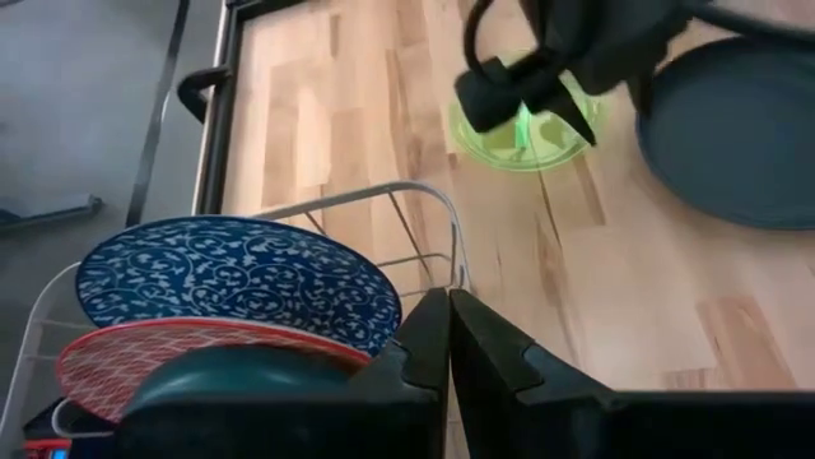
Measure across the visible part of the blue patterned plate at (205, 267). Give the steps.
Physical size ≈ 18.8 cm
Opposite edges: (82, 263), (396, 295)
Size in the image = √((396 − 82)² + (295 − 263)²) = 316 px
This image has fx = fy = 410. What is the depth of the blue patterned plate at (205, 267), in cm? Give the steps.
Depth = focal length × physical size ÷ size in the image = 410 × 18.8 ÷ 316 = 24.4 cm
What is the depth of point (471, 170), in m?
0.420
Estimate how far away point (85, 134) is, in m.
1.950
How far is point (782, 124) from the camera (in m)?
0.354
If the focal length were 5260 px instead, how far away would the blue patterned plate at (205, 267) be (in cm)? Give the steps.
Depth = focal length × physical size ÷ size in the image = 5260 × 18.8 ÷ 316 = 312.9 cm
